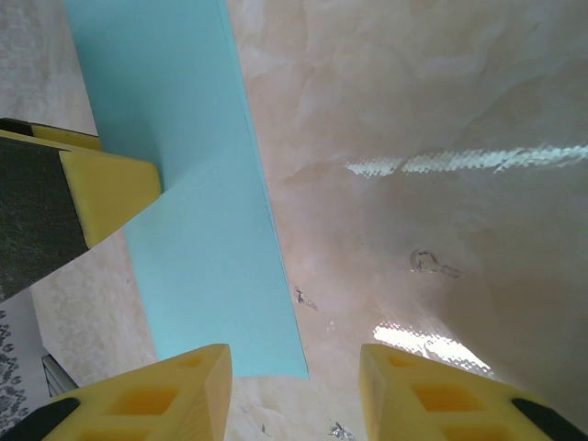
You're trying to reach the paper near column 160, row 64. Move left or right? Left.
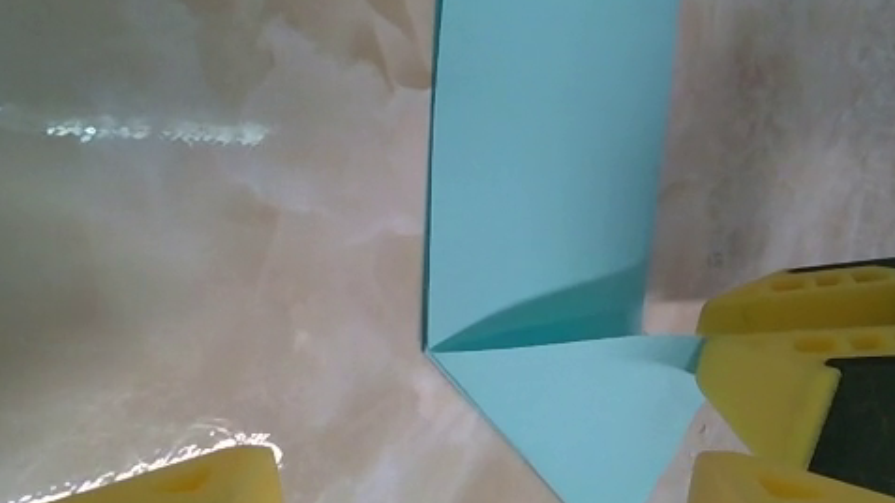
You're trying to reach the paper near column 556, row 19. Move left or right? Right.
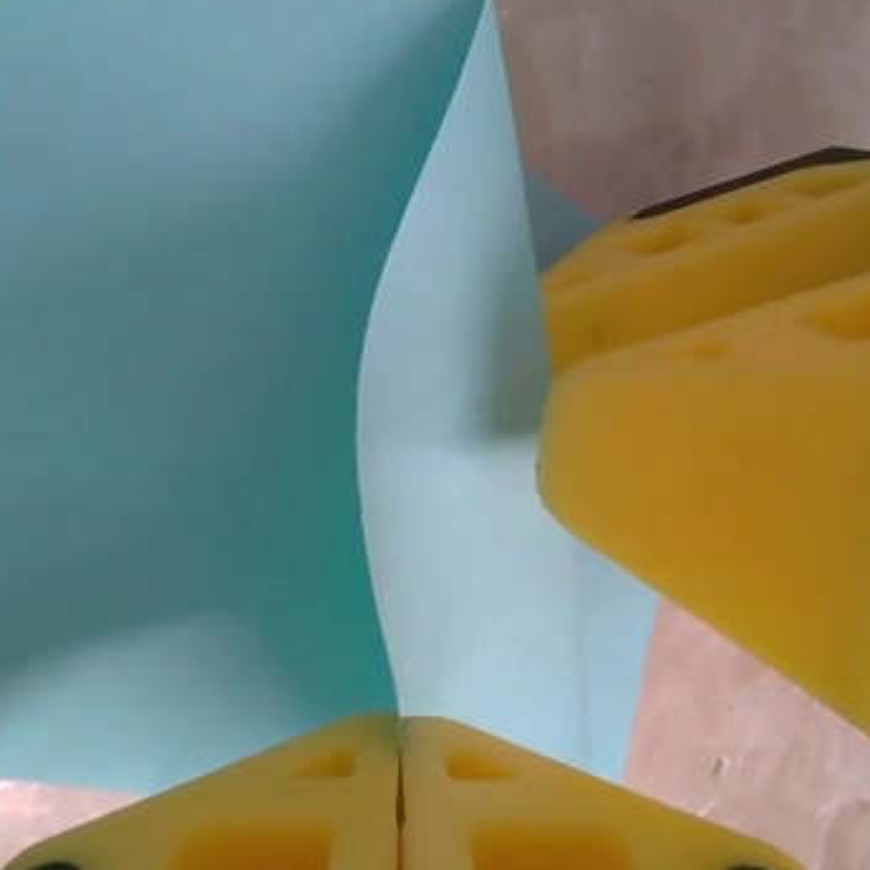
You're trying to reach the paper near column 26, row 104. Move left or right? Left.
